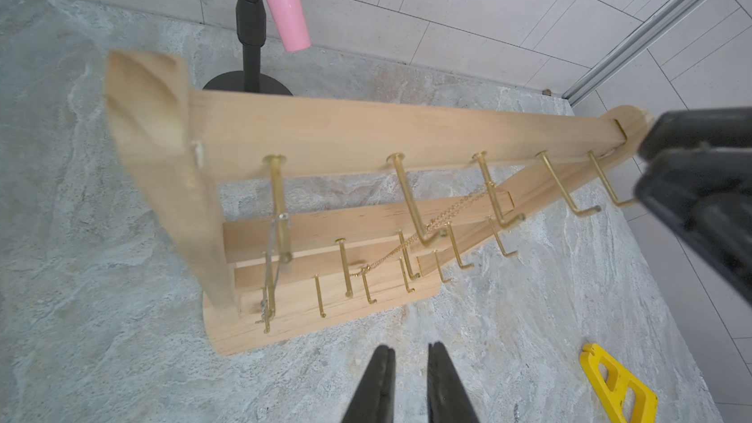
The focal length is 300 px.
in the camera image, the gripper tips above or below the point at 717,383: above
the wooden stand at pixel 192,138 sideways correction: left 5.2 centimeters
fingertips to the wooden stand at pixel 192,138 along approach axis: 0.6 centimeters
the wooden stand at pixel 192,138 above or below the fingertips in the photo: above
